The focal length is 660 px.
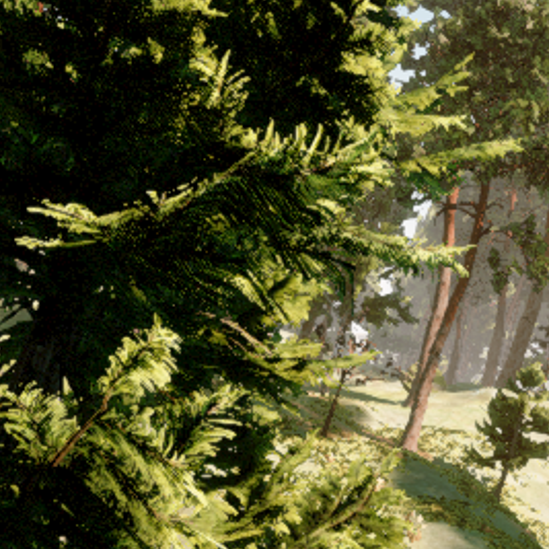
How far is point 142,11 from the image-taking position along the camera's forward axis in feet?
9.84

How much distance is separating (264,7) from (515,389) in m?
28.4

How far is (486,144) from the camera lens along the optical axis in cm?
577

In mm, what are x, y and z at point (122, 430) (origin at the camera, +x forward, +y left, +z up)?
(2552, 607, -606)

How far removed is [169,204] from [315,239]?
1175mm

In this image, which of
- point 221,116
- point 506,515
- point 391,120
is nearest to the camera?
point 221,116

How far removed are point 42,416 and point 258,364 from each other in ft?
14.6

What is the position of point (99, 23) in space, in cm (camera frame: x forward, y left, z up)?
(312, 87, 124)

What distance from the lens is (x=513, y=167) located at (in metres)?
32.0

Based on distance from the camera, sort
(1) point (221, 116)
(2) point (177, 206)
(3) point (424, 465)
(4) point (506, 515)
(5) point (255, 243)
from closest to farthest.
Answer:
1. (2) point (177, 206)
2. (1) point (221, 116)
3. (5) point (255, 243)
4. (4) point (506, 515)
5. (3) point (424, 465)

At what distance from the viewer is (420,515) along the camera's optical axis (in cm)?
2007

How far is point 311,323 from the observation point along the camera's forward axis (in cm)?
5242

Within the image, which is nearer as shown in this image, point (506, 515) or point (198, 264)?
point (198, 264)

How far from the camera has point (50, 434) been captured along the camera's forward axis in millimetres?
2499

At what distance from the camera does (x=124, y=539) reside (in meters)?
3.44

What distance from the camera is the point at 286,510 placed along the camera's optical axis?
7.91 m

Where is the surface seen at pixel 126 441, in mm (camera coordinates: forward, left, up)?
(2548, 589, -644)

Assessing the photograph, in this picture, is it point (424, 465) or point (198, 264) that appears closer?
point (198, 264)

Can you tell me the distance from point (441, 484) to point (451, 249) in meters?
23.5

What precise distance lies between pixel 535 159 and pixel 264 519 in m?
28.3

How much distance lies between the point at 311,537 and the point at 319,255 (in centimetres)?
432

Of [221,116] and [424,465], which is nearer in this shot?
[221,116]

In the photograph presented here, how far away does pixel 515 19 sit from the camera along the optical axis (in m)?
31.3
